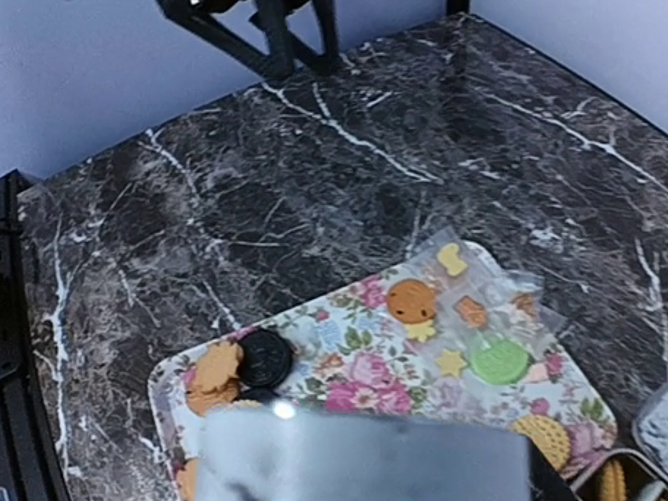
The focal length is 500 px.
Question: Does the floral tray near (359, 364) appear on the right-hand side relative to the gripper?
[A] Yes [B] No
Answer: B

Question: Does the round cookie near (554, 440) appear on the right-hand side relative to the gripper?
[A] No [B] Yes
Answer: B

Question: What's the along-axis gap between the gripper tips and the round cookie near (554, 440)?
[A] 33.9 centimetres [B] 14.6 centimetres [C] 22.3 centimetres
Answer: B

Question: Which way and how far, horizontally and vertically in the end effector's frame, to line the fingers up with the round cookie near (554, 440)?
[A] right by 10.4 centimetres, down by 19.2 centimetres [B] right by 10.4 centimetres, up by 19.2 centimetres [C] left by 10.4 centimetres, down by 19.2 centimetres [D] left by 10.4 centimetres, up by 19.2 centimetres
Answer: A

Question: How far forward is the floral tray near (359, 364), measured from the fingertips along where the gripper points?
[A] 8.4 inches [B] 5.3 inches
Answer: A

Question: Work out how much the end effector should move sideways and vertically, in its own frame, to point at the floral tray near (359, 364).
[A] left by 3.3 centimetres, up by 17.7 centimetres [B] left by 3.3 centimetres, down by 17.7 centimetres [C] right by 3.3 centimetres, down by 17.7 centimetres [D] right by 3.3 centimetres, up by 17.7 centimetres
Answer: B

